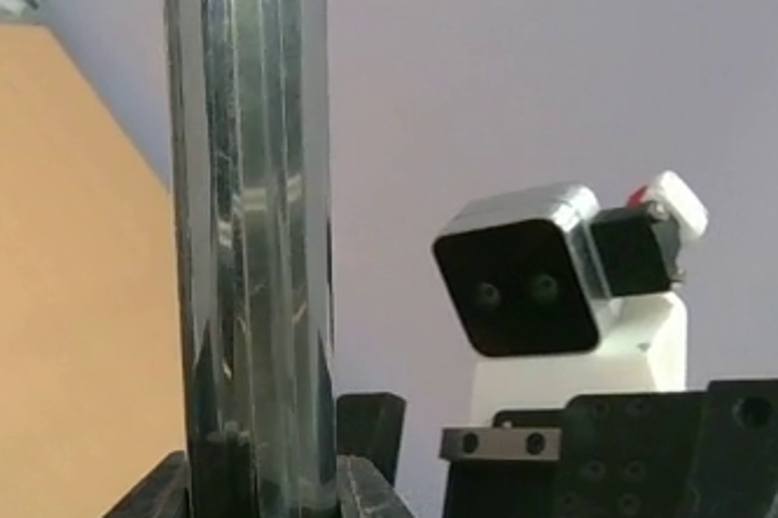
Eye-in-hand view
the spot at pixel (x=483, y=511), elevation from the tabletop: 321 millimetres
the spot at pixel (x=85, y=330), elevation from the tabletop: 0 millimetres
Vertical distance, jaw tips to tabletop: 351 millimetres
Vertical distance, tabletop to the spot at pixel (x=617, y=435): 368 millimetres
